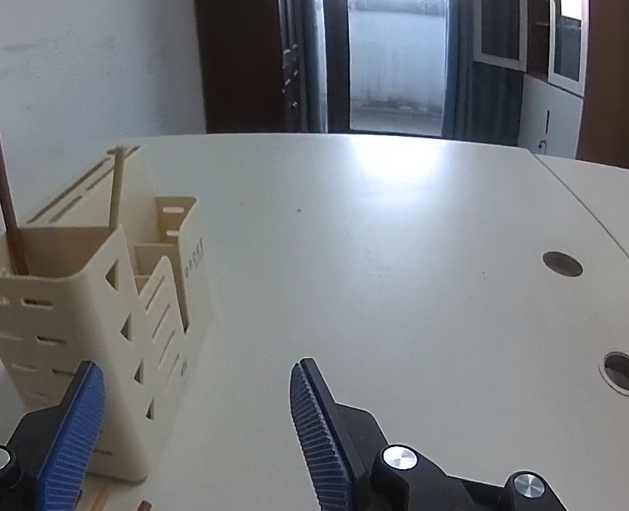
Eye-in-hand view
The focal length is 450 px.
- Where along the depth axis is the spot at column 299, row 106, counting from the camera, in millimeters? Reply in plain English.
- The camera is separated from the spot at column 299, row 106 by 2685 mm.
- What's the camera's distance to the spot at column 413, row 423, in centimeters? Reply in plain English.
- The depth of the spot at column 413, row 423 is 31.8 cm.
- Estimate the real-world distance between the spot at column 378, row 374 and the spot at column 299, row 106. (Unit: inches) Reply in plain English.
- In the real scene, the spot at column 378, row 374 and the spot at column 299, row 106 are separated by 99.8 in, point to point.
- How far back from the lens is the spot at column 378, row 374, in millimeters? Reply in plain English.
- The camera is separated from the spot at column 378, row 374 by 361 mm.
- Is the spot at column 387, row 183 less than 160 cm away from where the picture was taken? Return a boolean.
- True
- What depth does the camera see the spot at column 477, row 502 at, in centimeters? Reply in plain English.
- The z-distance from the camera to the spot at column 477, row 502 is 7.9 cm.
